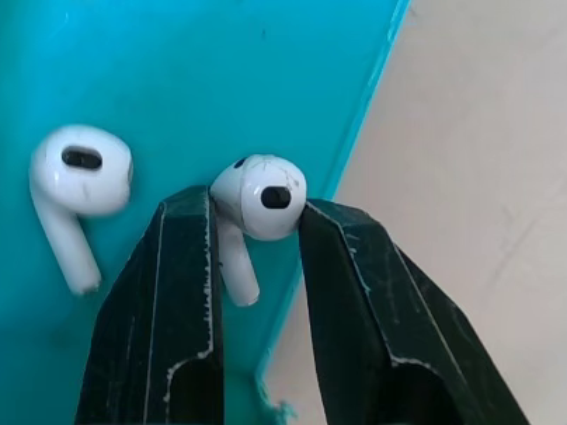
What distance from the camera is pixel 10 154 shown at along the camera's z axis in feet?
0.33

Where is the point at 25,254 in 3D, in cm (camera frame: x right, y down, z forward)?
(-5.0, 0.8, 10.4)

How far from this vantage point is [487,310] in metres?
0.14

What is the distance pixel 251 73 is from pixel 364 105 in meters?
0.02

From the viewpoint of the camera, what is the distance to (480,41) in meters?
0.12

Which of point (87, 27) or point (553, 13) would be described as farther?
point (553, 13)

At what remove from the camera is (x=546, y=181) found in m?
0.14

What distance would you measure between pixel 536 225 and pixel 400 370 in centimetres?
9.0

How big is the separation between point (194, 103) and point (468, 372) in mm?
68

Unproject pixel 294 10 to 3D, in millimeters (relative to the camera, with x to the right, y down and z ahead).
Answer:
(2, -39, 106)

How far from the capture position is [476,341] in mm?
70

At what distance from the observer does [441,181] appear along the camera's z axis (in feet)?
0.42

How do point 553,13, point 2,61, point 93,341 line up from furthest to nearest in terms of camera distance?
point 553,13
point 2,61
point 93,341

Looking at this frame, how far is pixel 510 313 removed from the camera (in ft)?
0.48

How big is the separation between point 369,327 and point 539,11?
91mm

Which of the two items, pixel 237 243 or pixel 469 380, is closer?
pixel 469 380

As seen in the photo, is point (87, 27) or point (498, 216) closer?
point (87, 27)

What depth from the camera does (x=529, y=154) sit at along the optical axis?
134 mm

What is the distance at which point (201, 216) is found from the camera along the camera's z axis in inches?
3.34

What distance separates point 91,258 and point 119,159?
21 mm

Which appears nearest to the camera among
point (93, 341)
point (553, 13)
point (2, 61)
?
point (93, 341)

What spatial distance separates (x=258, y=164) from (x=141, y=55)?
0.03 metres

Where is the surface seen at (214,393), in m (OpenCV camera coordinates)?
(-0.008, 0.020, 0.063)
